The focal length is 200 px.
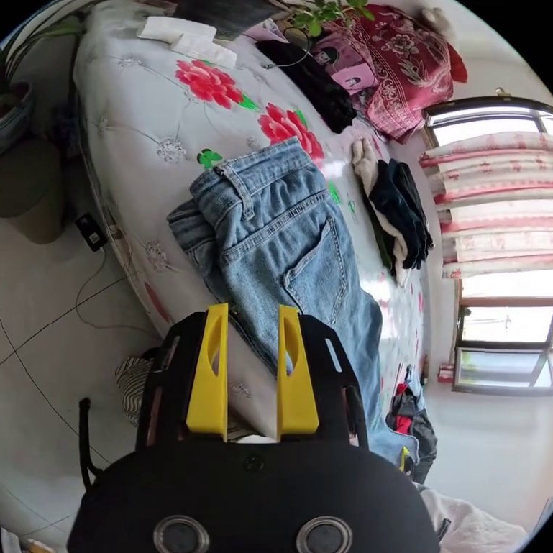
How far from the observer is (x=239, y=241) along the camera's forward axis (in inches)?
7.95

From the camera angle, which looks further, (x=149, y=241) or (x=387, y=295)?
(x=387, y=295)

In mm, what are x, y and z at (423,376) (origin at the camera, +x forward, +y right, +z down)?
(2215, 2132, 1306)

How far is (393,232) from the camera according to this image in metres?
0.683

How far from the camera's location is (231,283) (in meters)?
0.192

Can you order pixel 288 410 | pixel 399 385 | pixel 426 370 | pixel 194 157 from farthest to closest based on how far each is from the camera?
1. pixel 426 370
2. pixel 399 385
3. pixel 194 157
4. pixel 288 410

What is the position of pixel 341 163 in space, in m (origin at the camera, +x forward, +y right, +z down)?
(0.579, 0.209, -0.359)

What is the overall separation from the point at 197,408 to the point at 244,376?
206 mm

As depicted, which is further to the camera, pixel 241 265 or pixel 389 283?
pixel 389 283

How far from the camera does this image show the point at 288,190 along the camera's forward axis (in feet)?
0.859

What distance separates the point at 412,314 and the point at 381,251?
890mm

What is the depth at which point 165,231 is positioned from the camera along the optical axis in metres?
0.201

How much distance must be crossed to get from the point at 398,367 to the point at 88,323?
163.4 centimetres

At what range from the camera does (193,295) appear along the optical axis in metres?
0.211

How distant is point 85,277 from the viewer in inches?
27.56

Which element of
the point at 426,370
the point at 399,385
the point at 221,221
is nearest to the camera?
the point at 221,221

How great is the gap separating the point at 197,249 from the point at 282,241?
10.4 cm

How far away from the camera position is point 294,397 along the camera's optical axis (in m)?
0.066

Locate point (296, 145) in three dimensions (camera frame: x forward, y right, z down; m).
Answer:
(0.267, 0.032, -0.192)

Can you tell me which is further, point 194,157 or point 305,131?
point 305,131

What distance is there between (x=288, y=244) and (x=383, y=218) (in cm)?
57.0

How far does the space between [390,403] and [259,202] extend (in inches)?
45.97

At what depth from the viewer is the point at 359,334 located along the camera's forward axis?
45.4 cm
